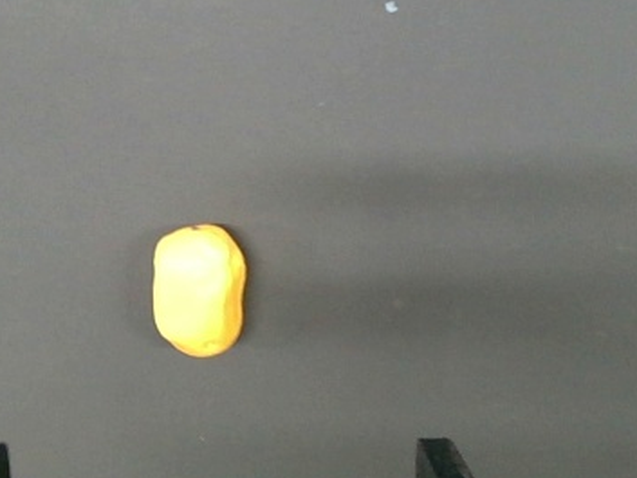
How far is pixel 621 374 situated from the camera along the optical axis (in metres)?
0.52

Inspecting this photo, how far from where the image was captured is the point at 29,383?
507 millimetres

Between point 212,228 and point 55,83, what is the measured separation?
13.8cm

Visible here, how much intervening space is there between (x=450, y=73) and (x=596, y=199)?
0.13 m

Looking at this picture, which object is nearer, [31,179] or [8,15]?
[8,15]

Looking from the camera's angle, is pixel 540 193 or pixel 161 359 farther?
pixel 161 359

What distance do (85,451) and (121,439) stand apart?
0.103ft

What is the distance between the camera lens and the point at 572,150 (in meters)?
0.46

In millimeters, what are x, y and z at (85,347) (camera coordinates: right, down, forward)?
(-170, 79, 499)

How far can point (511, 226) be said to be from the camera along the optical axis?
0.48 meters

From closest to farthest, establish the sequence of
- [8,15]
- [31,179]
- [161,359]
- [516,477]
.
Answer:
[8,15], [31,179], [161,359], [516,477]

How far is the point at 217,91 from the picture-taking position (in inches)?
17.45

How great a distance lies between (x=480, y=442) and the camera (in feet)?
1.75

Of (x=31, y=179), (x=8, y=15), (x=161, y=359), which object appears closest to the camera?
(x=8, y=15)

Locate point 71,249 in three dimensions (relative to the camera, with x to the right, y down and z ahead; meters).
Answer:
(-0.173, 0.007, 0.475)

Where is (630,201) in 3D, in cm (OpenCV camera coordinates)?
(20.4, -2.5, 47.6)

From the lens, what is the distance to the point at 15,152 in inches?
17.75

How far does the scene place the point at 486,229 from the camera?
479mm

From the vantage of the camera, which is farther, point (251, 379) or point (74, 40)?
point (251, 379)

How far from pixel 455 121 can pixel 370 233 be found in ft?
0.30

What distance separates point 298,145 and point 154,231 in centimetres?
11.5

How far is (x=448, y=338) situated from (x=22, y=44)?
0.35m

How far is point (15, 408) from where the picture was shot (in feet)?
1.69
